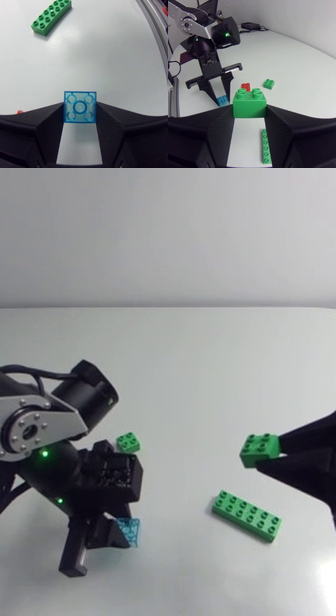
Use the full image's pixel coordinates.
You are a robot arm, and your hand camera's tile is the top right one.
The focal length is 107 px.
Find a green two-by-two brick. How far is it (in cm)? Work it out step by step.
Pixel: (249, 103)
Edge pixels: (232, 103), (266, 103)
Apparent size = 266 - 232 = 34 px
Physical size ≈ 3.2 cm
Depth = focal length · physical size / apparent size = 107 · 3.2 / 34 = 10.1 cm
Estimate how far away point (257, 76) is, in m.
0.447
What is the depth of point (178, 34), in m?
2.091
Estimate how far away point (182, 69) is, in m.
0.570
